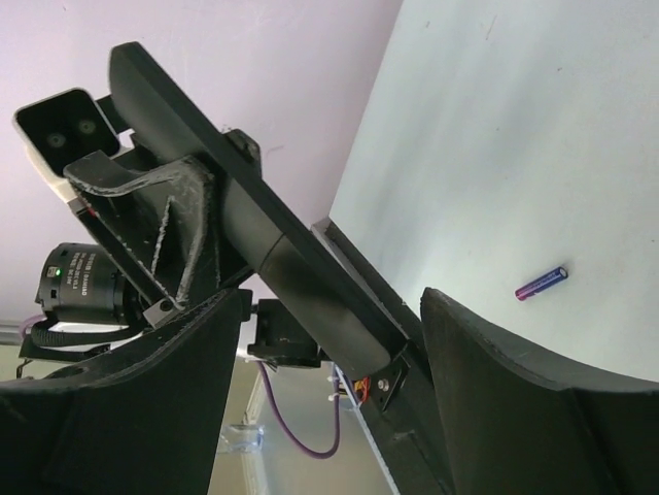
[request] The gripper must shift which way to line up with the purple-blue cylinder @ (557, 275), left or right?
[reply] right
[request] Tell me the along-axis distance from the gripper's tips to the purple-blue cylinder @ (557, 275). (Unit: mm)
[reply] 94 millimetres
